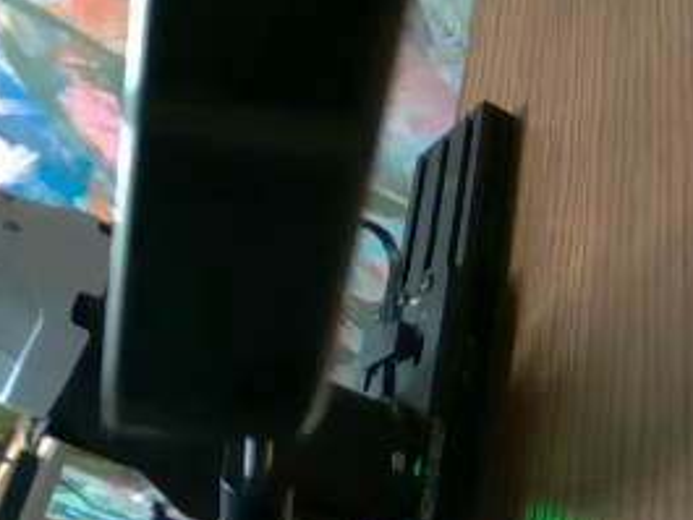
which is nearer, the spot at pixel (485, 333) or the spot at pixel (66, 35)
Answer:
spot at pixel (485, 333)
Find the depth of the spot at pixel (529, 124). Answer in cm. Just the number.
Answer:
45.2
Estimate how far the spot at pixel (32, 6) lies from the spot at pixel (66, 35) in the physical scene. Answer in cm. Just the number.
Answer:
5.1
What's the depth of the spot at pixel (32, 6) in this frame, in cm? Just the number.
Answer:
98.4
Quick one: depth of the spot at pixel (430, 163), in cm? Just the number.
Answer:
48.9
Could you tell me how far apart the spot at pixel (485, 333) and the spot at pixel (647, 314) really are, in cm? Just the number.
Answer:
8.9
